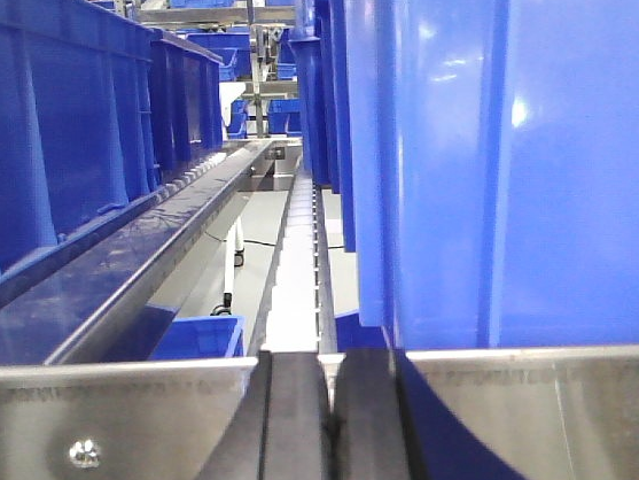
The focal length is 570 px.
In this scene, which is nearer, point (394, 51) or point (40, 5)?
point (394, 51)

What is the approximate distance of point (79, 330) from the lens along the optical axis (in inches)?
10.24

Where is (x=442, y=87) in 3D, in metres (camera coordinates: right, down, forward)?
(0.037, -0.045, 0.169)

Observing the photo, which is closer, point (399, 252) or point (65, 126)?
point (399, 252)

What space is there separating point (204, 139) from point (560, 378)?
2.474ft

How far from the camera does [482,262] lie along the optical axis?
0.197m

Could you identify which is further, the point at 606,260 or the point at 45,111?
the point at 45,111

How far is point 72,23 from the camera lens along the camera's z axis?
379 mm

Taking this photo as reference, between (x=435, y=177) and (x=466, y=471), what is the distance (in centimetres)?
11.7

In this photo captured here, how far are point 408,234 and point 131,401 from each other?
0.101m

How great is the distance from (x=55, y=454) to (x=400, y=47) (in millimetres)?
163

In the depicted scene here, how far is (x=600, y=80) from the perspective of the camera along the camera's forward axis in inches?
6.87

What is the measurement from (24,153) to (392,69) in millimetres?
232

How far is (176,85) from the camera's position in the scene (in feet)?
2.291

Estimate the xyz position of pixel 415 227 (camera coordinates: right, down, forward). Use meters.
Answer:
(0.031, -0.004, 0.183)

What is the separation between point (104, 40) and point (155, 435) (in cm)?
35.4

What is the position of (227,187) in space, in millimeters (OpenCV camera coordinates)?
(-79, -45, 488)

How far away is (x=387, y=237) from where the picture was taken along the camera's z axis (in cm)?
18.8

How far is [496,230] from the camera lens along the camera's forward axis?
0.641 ft

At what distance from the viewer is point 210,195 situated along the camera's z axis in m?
0.436

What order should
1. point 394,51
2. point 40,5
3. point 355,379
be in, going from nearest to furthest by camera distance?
point 355,379 → point 394,51 → point 40,5

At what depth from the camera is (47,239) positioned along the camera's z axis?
12.94 inches

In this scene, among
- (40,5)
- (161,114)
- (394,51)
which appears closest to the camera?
(394,51)
